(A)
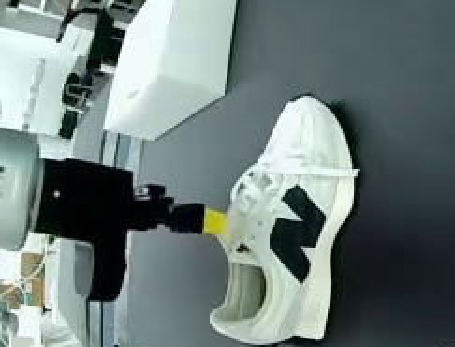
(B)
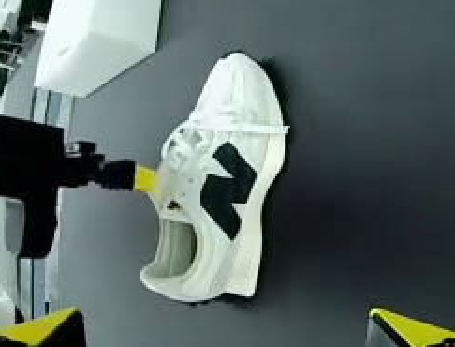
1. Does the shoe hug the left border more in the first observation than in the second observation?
no
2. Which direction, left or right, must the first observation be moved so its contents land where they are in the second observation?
left
